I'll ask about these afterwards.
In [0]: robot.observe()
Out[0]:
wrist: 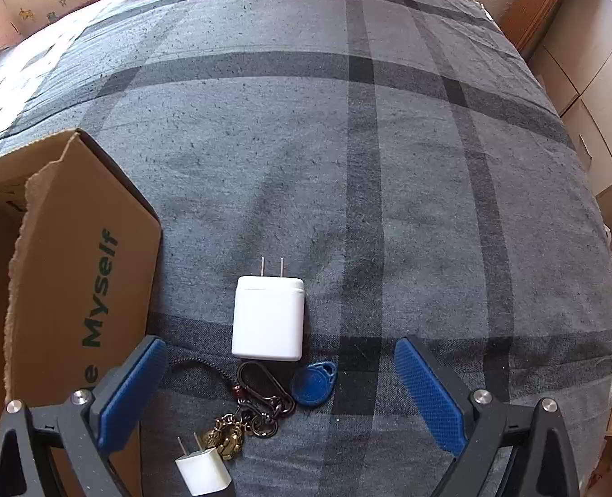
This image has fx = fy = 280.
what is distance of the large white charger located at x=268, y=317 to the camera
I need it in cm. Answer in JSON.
{"value_cm": 15.8}

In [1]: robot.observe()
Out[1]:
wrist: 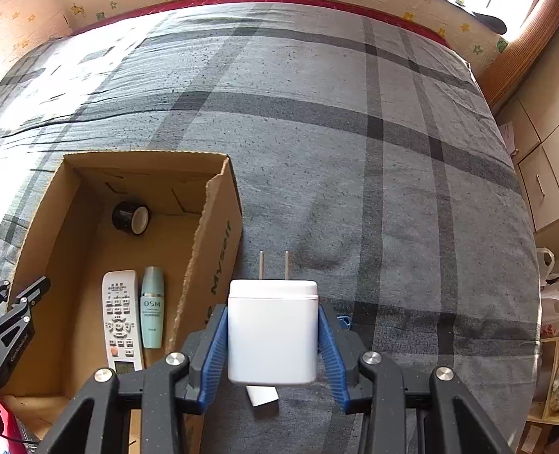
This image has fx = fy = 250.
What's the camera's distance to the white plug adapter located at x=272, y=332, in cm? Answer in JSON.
{"value_cm": 10.1}

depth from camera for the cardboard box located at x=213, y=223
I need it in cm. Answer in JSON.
{"value_cm": 17.7}

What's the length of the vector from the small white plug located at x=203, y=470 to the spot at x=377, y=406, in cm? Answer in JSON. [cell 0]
{"value_cm": 12.1}

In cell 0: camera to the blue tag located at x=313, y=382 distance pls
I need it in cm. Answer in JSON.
{"value_cm": 16.2}

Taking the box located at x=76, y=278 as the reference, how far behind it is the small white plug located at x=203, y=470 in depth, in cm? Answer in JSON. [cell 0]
{"value_cm": 2.6}

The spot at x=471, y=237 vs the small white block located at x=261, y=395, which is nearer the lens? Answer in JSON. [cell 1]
{"value": "small white block located at x=261, y=395"}

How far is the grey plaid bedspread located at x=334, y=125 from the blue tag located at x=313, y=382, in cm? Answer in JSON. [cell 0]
{"value_cm": 20.6}

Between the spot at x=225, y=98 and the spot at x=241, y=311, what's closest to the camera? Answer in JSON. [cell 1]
{"value": "spot at x=241, y=311"}

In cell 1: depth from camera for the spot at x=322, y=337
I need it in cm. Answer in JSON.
{"value_cm": 9.9}

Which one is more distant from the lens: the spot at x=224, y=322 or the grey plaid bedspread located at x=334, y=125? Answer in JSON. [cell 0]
{"value": "grey plaid bedspread located at x=334, y=125"}

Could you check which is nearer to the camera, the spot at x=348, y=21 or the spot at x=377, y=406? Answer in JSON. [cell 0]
{"value": "spot at x=377, y=406"}

